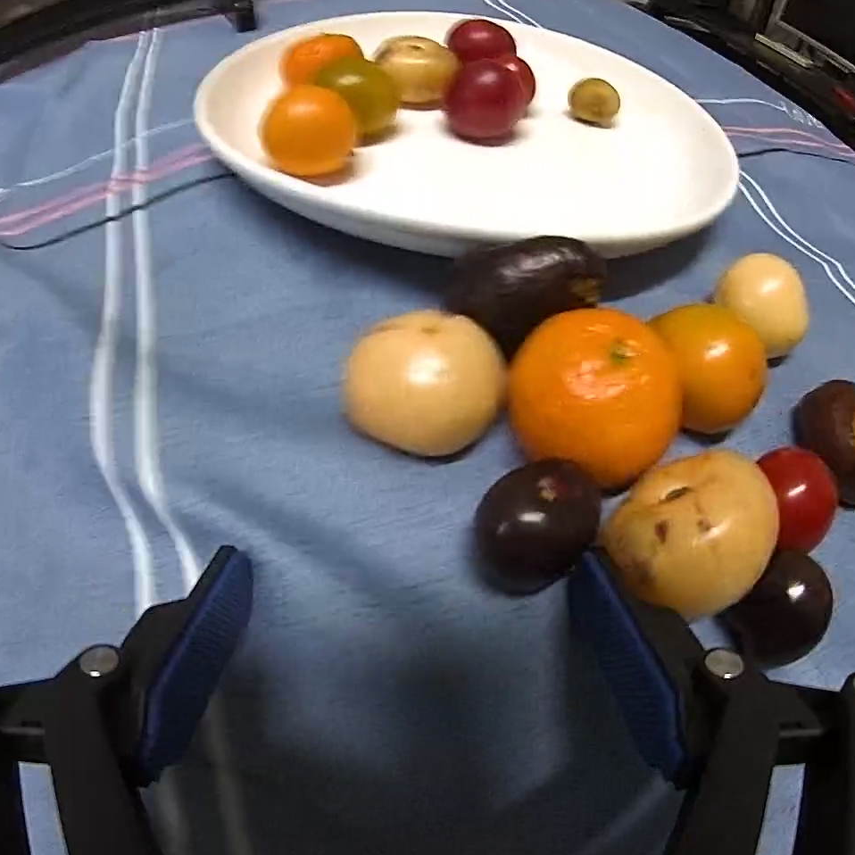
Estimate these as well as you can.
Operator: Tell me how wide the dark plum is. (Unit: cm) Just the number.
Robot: 3.1
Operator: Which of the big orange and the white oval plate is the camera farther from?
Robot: white oval plate
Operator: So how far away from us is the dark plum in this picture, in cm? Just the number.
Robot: 10.9
